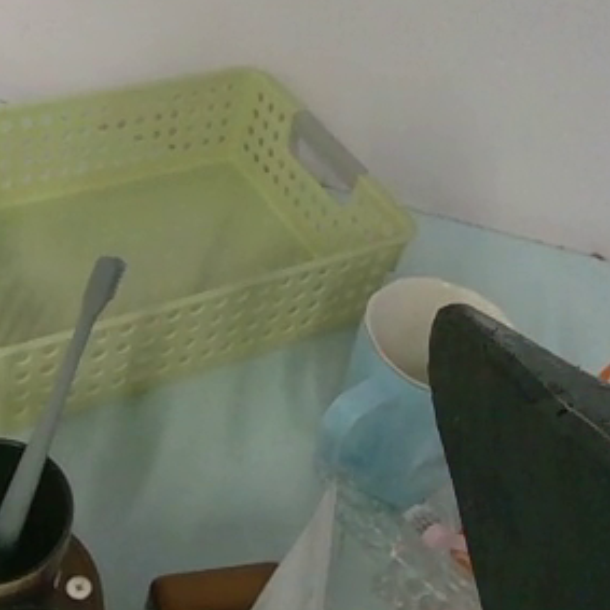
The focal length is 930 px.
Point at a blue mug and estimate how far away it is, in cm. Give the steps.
Location: (378, 432)
Opposite edges: (366, 490), (450, 282)
Span in the image = sqrt((450 - 366)**2 + (490 - 282)**2) = 224 px
Actual span ~ 11.9 cm
Depth = focal length * actual span / span in the image = 930 * 11.9 / 224 = 49.4 cm
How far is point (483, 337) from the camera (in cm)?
12.5
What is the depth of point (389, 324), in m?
0.478
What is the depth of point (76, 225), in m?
0.662
